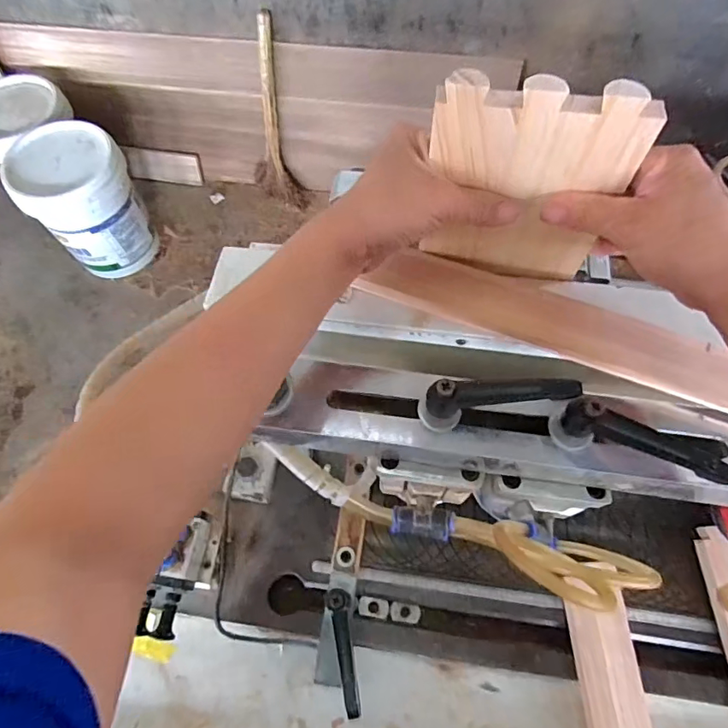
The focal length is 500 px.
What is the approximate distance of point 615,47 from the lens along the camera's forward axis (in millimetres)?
1372

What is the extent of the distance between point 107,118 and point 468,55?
3.998 ft

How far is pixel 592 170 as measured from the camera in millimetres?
291

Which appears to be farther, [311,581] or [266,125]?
[266,125]

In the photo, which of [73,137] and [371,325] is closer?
[371,325]

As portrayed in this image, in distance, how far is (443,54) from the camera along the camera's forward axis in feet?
4.700

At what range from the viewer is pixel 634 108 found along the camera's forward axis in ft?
0.834

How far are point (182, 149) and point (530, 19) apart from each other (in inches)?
46.09

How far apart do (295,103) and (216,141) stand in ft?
1.142

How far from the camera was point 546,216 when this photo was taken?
12.37 inches

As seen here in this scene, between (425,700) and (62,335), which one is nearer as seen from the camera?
(425,700)

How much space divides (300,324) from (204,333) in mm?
59

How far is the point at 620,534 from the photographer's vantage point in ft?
1.585

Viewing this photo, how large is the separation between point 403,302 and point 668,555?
14.27 inches

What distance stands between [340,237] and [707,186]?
0.206 metres

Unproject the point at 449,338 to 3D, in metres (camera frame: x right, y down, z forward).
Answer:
(0.063, -0.019, 0.370)

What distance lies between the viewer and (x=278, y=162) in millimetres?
1645

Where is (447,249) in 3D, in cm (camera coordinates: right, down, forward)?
(6.2, -8.5, 37.1)

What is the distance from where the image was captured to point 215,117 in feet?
5.444

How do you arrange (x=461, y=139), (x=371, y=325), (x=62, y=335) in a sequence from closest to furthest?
(x=461, y=139)
(x=371, y=325)
(x=62, y=335)

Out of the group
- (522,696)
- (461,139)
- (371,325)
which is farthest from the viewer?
(522,696)

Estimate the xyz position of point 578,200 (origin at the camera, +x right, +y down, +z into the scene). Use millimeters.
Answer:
(130, -99, 301)

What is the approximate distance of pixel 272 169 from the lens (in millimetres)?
1642
